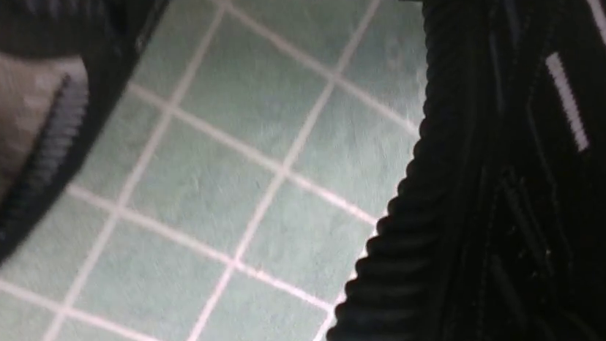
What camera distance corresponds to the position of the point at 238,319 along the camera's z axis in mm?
256

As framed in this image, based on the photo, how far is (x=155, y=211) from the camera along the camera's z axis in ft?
0.78

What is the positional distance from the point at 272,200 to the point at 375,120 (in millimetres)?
51

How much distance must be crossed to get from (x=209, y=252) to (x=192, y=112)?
2.08 inches

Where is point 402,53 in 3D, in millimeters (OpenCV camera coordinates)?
(38, -45, 256)

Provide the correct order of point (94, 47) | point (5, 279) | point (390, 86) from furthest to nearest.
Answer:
point (390, 86), point (5, 279), point (94, 47)

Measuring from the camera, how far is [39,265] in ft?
0.75

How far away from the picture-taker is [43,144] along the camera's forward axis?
192 mm

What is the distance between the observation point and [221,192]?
9.63 inches

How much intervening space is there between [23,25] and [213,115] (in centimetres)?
12.8

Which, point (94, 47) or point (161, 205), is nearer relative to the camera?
point (94, 47)

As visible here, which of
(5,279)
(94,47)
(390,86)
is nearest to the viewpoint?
(94,47)

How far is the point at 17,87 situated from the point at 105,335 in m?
0.10

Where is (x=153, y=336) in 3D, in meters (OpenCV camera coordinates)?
(-0.056, 0.062, 0.247)

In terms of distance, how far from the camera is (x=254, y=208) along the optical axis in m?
0.25

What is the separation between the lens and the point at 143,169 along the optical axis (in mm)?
234

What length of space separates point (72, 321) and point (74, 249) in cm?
2.7

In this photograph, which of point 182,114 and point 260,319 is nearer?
point 182,114

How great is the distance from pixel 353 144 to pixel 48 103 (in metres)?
0.11

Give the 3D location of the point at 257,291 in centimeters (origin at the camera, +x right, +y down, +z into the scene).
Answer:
(-1.8, 4.7, 25.7)

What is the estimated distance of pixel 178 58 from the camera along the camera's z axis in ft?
0.76

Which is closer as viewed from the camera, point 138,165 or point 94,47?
point 94,47

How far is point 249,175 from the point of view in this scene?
24.7cm
